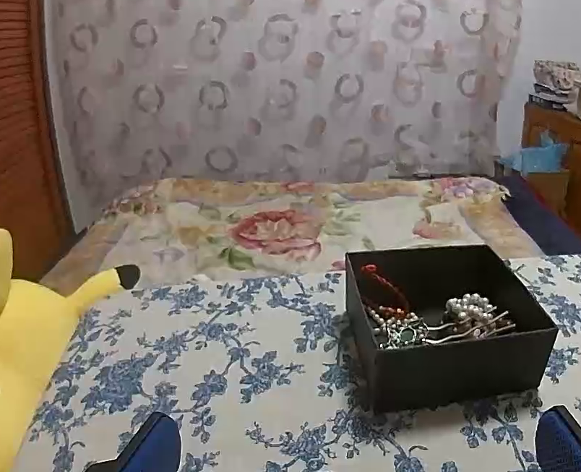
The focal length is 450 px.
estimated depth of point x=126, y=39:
191.7 centimeters
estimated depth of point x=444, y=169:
223.6 centimeters
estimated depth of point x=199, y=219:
132.1 centimeters
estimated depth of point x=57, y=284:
92.7 centimeters
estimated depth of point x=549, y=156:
177.4 centimeters
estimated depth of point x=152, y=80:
201.4 centimeters
